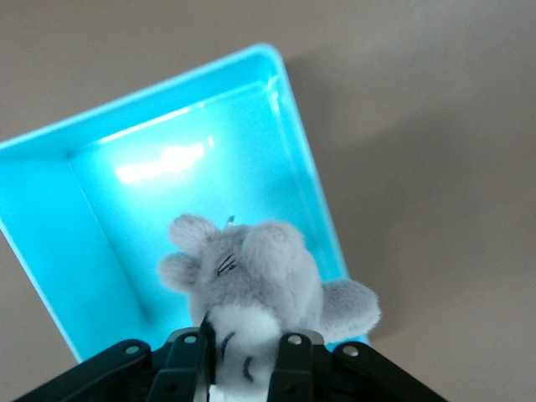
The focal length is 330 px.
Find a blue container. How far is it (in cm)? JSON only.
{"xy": [209, 142], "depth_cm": 33.0}
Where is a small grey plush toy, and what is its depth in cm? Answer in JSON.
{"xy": [252, 276], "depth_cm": 13.5}
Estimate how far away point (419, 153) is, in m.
0.336
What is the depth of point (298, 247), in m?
0.142
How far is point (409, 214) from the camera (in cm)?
35.3
